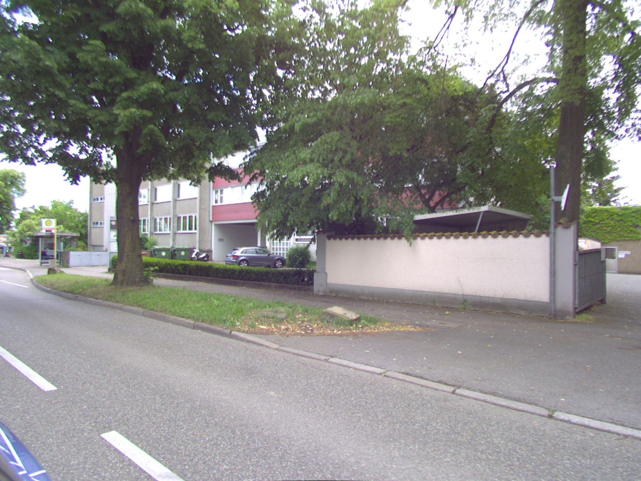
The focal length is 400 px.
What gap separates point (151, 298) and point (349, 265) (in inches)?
209

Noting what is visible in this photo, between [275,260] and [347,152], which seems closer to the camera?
[347,152]

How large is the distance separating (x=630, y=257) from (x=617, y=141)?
29.2 meters

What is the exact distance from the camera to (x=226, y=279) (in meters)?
15.6

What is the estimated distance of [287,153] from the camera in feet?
35.3

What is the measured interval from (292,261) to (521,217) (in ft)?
60.3

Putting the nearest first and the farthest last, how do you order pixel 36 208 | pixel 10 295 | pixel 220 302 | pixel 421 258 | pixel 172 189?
pixel 220 302 → pixel 421 258 → pixel 10 295 → pixel 172 189 → pixel 36 208

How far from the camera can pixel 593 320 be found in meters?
7.61

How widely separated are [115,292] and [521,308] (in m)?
10.5

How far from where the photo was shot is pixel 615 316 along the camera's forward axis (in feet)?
25.7

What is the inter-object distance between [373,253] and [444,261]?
2.02 metres

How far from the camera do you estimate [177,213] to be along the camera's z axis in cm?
4011

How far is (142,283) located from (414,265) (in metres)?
8.28

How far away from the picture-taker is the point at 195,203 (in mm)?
37959

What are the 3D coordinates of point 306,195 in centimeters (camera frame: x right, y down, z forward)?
(-36, -111, 1021)

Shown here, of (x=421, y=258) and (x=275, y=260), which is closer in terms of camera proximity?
(x=421, y=258)

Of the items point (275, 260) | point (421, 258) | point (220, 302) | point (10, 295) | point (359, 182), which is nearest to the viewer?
point (220, 302)

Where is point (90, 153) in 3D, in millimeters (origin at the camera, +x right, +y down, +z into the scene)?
(-8060, -2957, 14012)

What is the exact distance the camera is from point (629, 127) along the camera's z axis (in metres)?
10.8

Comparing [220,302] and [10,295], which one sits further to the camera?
[10,295]

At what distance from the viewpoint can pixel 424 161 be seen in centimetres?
1169

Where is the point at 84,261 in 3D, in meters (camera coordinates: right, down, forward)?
(-17.11, 1.51, 29.11)

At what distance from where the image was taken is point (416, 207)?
1086cm
